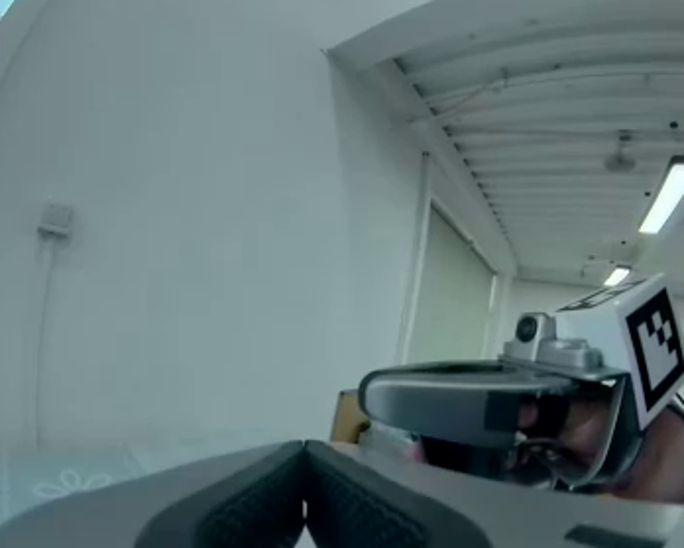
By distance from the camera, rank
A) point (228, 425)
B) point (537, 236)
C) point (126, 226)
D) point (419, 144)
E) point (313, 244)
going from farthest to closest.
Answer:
point (537, 236) > point (419, 144) > point (313, 244) > point (228, 425) > point (126, 226)

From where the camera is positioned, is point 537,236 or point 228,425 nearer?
point 228,425

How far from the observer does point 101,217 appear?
659 millimetres

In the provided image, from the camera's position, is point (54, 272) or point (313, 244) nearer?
point (54, 272)

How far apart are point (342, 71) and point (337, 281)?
1125 millimetres

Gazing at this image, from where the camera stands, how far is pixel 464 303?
347.2 cm

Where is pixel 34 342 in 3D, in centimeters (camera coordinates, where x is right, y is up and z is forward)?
(-78.2, -16.3, 51.2)

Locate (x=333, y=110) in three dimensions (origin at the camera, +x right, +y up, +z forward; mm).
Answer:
(-30, 807, 1383)

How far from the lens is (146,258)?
763mm

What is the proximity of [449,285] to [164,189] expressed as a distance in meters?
2.793

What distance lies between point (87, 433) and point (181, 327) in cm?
43.8

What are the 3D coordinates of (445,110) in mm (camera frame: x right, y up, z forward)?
(733, 1139, 1935)

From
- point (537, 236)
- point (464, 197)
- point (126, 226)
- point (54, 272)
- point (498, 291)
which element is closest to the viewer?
point (54, 272)

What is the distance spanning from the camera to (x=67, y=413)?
55.9 cm

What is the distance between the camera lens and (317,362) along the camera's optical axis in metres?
1.347

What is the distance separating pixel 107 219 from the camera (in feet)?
2.205

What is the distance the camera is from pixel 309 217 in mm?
1278

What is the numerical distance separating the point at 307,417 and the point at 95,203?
4.005 ft

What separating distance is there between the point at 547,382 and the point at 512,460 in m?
0.066

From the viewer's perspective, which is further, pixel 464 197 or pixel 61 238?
pixel 464 197

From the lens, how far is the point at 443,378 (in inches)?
5.73

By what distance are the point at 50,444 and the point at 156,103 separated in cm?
106.6

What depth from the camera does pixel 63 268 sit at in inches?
22.96
